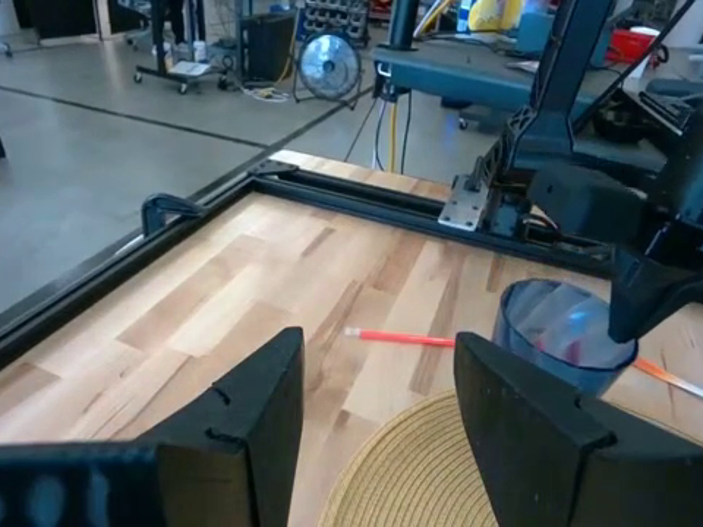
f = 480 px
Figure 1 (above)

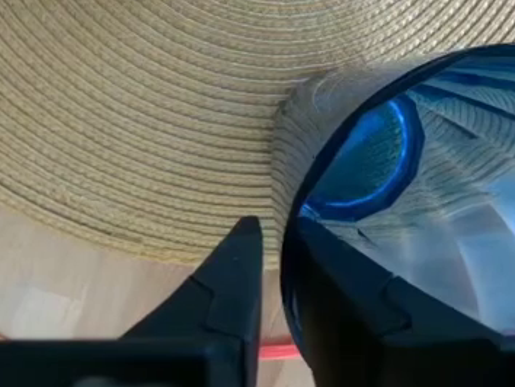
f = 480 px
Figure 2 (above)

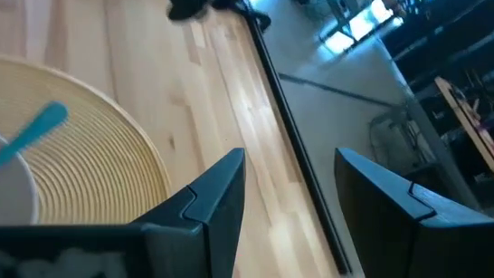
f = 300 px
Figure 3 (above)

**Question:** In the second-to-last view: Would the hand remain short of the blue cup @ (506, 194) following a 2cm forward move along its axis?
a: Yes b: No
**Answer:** a

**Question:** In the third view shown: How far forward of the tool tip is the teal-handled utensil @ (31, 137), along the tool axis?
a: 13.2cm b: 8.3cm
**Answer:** a

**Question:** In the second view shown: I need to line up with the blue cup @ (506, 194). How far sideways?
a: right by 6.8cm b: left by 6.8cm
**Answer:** a

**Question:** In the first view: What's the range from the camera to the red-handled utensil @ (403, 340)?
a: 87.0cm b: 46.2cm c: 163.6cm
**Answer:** b

